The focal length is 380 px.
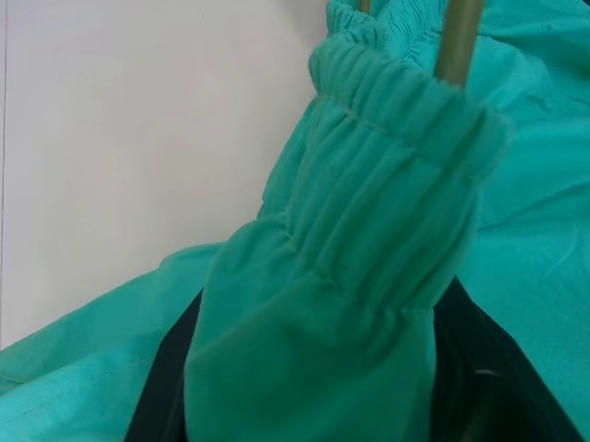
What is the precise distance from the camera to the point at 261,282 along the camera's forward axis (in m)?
0.07

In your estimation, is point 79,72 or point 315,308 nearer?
point 315,308

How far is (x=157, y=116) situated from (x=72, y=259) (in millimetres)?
113

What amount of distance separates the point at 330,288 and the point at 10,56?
16.77 inches

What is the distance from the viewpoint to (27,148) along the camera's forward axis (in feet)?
0.94

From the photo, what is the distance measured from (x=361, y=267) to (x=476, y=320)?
0.070 ft

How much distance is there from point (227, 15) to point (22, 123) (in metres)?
0.19

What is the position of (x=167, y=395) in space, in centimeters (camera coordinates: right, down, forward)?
(-2.0, 2.8, 6.0)

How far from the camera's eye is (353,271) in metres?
0.06

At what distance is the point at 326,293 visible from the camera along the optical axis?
62 millimetres

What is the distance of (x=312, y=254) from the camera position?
67 mm

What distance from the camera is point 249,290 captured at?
0.07 m

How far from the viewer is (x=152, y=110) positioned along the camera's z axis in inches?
10.79

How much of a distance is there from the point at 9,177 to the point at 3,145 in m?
0.04

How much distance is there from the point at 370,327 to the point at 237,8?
310 mm

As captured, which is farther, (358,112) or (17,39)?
(17,39)

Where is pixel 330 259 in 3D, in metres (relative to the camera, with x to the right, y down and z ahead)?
(0.006, 0.007, 0.064)

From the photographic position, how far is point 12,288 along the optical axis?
0.23m

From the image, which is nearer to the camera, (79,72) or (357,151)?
(357,151)

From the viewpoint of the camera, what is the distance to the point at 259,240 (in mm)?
72

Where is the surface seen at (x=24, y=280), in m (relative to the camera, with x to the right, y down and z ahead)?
(-0.171, 0.038, 0.234)
